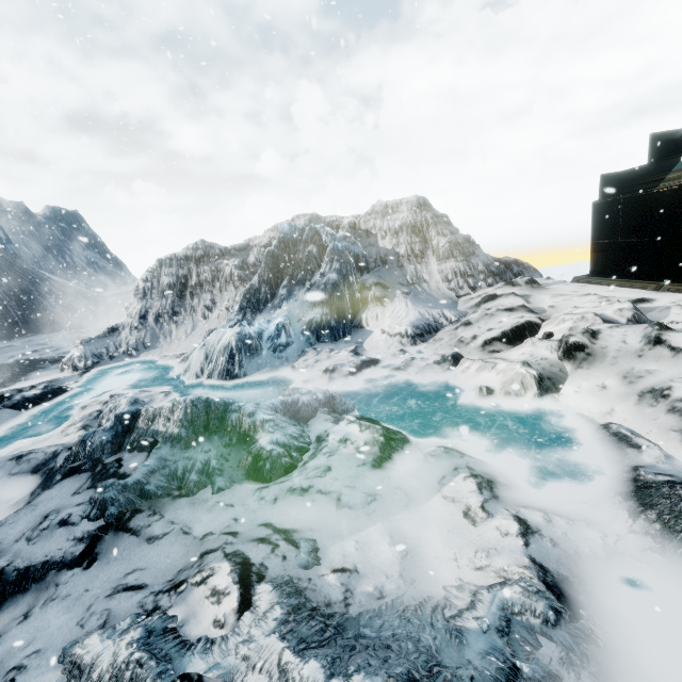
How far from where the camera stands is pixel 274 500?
195 inches

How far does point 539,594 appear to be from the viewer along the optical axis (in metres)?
3.10

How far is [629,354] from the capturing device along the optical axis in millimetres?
6598

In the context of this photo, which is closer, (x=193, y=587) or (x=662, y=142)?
(x=193, y=587)

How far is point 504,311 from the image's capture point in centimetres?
1031

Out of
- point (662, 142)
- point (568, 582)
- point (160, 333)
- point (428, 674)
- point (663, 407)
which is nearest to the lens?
point (428, 674)

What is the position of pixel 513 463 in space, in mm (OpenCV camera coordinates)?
(2673, 1895, 5297)

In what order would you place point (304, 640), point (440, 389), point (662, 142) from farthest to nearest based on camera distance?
1. point (662, 142)
2. point (440, 389)
3. point (304, 640)

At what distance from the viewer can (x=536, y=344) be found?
25.9 ft

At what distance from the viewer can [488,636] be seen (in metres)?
2.84

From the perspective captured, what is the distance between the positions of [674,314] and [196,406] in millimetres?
10823

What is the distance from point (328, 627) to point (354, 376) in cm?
664

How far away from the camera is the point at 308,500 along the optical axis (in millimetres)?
4898

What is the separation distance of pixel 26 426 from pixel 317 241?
1302 cm

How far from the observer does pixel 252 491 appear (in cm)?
523

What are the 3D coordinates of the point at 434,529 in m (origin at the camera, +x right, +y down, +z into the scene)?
(1.13, 2.28, 4.14)

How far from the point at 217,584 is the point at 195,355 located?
9.58 metres

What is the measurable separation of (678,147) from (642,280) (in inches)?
218

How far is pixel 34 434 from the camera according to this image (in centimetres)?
948

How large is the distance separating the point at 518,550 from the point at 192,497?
4419 mm

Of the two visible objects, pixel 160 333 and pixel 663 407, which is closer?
pixel 663 407

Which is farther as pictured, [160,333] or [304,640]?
[160,333]

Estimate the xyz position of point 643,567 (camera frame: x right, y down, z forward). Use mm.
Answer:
(3085, 2313, 3482)
